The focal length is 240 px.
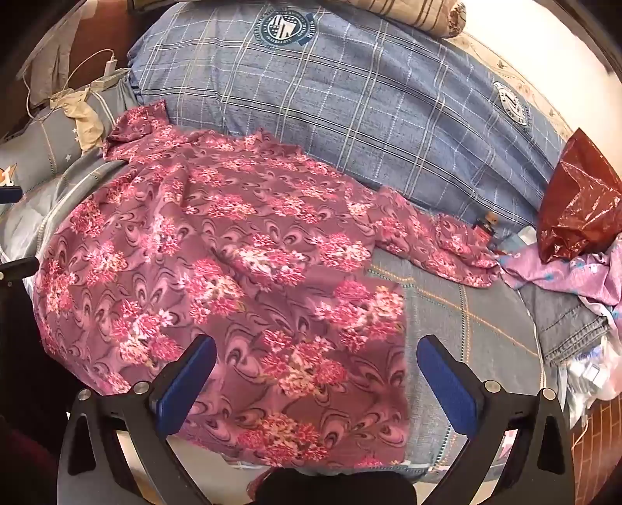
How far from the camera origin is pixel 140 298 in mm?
187

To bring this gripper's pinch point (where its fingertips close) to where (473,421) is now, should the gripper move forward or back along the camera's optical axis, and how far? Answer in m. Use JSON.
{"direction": "back", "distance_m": 0.077}

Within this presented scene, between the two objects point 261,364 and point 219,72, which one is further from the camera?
point 219,72

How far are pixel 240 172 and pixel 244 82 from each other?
1.092ft

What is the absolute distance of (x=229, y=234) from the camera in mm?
269

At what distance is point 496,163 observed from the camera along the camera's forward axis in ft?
1.444

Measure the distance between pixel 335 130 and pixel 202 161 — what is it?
31.1cm

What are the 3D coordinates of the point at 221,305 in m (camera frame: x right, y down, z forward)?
(-0.080, 0.035, 0.193)

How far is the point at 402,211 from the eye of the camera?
0.380 metres

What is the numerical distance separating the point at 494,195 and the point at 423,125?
259 mm

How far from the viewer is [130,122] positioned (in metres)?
0.422

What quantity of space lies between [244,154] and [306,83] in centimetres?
25.2

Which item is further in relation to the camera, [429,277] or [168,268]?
[429,277]

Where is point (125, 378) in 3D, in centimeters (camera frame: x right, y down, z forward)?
(-15.7, 9.6, 13.6)

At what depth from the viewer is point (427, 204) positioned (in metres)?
0.538

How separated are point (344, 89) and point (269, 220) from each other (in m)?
0.409

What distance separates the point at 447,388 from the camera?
75 millimetres

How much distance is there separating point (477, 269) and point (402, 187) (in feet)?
0.901

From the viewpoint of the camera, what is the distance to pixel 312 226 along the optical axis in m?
0.318

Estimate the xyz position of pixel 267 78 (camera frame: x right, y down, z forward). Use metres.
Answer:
(-0.118, -0.467, 0.461)

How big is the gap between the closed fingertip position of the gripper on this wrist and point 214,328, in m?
0.103

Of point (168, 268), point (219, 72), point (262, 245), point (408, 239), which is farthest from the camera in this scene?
point (219, 72)

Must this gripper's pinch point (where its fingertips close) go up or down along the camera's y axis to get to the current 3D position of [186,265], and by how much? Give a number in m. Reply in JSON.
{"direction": "up", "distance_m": 0.036}

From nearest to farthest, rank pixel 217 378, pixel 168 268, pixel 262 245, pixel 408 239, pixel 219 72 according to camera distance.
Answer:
pixel 217 378 → pixel 168 268 → pixel 262 245 → pixel 408 239 → pixel 219 72

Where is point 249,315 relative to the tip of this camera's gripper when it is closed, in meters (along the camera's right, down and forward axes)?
(-0.056, 0.007, 0.069)

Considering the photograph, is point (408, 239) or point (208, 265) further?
point (408, 239)

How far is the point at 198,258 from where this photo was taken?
20.6 cm
